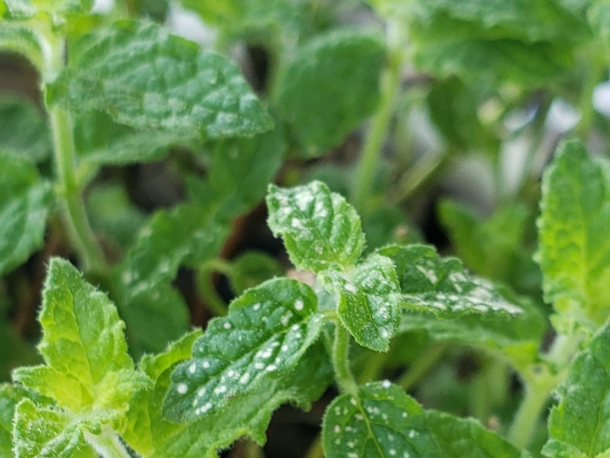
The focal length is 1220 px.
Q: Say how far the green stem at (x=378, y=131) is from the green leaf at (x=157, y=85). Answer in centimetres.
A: About 6.7cm.
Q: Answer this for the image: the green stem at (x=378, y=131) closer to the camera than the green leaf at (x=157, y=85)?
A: No.
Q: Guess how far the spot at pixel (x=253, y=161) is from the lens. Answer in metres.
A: About 0.217m.
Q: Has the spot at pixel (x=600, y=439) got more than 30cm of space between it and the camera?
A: No.
